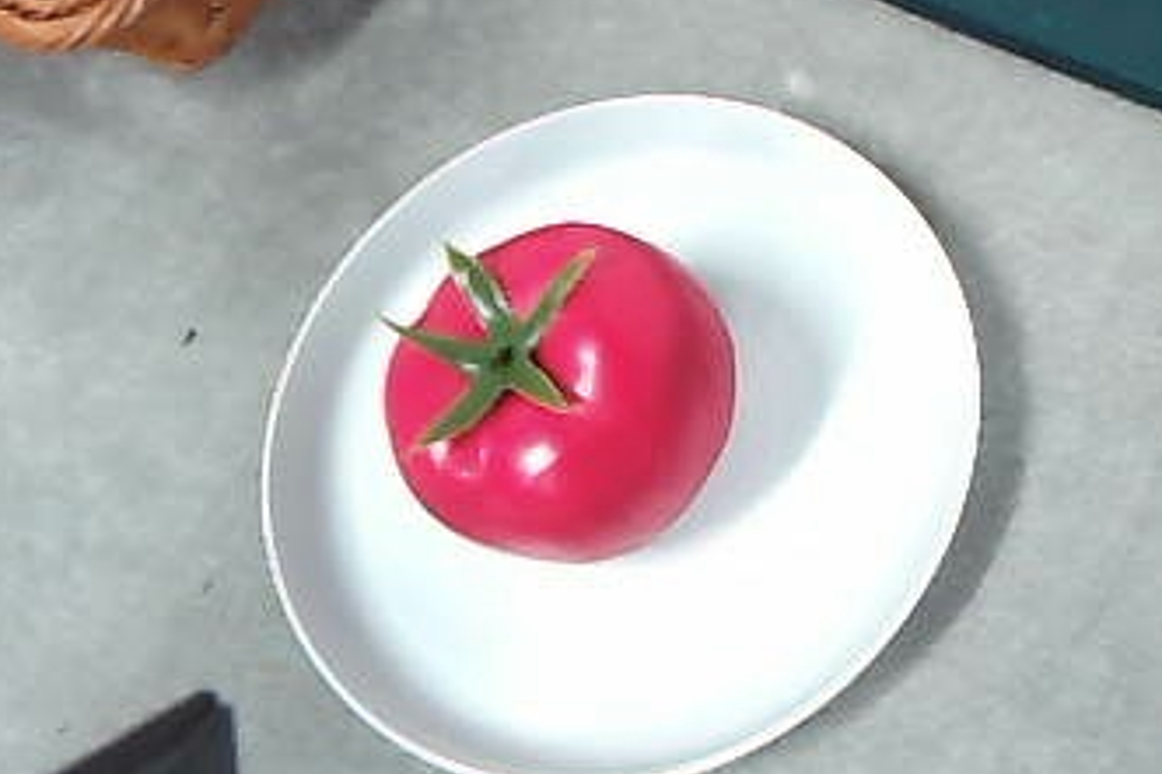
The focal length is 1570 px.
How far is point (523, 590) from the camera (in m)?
0.393
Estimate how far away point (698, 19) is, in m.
0.456
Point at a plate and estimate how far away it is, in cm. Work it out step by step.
Position in the image: (834, 527)
Edges: (355, 712), (887, 180)
Size in pixels = sqrt((887 - 355)**2 + (712 - 180)**2) = 752 px
Actual size ~ 18.5 cm
Depth = focal length * actual size / size in pixels = 1570 * 18.5 / 752 = 38.6 cm
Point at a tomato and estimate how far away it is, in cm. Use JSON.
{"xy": [572, 390], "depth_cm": 34.6}
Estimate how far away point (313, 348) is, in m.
0.422
